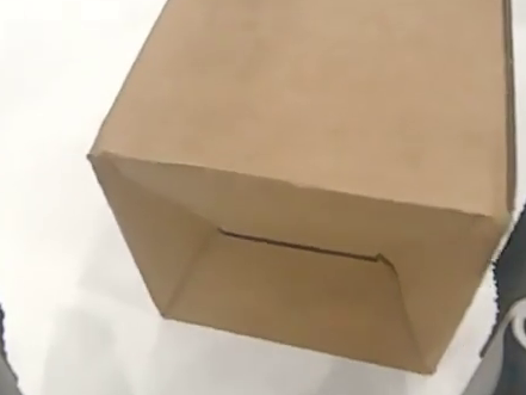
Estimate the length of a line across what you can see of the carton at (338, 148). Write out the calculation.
True size ≈ 8.1 cm
Edge pixels: (95, 139), (514, 156)
Apparent size = sqrt((514 - 95)^2 + (156 - 139)^2) = 419 px
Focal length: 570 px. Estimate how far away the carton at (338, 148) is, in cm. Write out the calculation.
Depth = focal length * true size / apparent size = 570 * 8.1 / 419 = 11.0 cm
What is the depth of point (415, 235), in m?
0.11
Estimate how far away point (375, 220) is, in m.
0.10
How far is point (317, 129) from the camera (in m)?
0.11
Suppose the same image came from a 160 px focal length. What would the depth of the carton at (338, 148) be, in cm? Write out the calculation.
Depth = focal length * true size / apparent size = 160 * 8.1 / 419 = 3.1 cm
